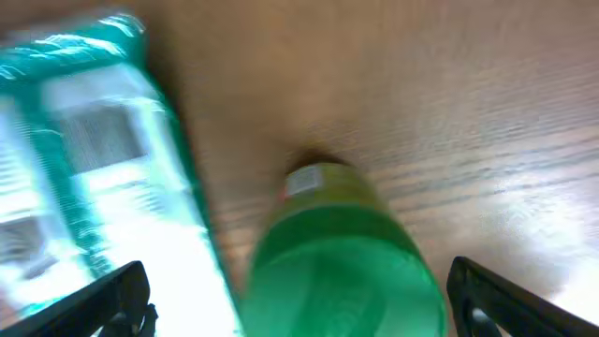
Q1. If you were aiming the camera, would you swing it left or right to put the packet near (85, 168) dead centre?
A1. left

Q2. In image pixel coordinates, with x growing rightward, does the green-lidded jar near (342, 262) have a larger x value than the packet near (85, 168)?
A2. yes

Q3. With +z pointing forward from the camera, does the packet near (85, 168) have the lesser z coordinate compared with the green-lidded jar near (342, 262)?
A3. no

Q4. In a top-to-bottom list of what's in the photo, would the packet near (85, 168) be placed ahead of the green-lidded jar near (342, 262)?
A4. yes

